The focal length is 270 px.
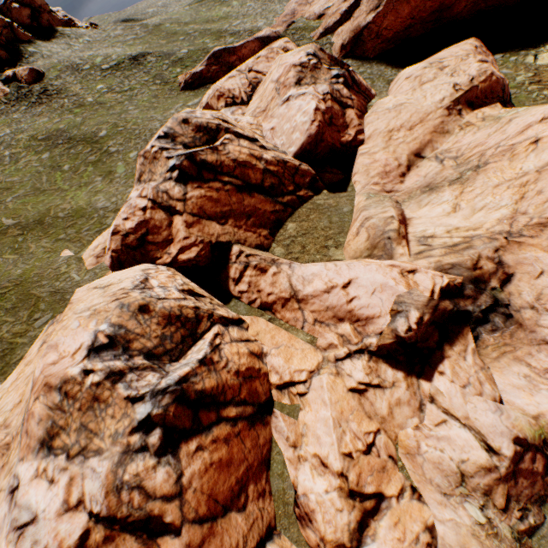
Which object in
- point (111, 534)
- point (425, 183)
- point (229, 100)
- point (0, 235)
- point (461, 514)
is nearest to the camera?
point (111, 534)

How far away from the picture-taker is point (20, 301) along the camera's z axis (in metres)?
20.2

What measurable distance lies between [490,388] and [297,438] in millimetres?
9300

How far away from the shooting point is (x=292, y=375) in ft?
48.7

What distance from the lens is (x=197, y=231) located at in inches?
728

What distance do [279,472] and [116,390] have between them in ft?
27.1

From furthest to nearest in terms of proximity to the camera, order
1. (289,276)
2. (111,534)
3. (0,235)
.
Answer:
1. (0,235)
2. (289,276)
3. (111,534)

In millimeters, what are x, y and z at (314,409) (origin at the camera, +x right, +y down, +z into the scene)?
(2043, 6818, 13766)

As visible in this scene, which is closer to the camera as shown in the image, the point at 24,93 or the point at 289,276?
the point at 289,276

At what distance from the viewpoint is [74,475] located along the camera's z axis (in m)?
9.38

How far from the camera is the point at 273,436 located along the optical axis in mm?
13742

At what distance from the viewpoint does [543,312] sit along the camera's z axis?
1319cm

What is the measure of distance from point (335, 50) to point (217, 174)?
3152 centimetres

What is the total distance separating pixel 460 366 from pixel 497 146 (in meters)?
14.5

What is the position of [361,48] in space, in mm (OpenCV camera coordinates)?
(11321, -29103, 35344)

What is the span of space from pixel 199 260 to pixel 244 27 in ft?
165

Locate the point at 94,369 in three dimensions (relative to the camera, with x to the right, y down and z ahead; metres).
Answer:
(-7.11, 3.78, 10.86)

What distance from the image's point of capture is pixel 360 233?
18344mm

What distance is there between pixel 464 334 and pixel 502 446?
4.89 meters

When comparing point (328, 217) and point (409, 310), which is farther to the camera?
point (328, 217)

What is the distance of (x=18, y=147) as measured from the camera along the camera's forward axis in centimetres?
3450

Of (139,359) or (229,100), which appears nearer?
(139,359)

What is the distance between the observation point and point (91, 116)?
36656 mm
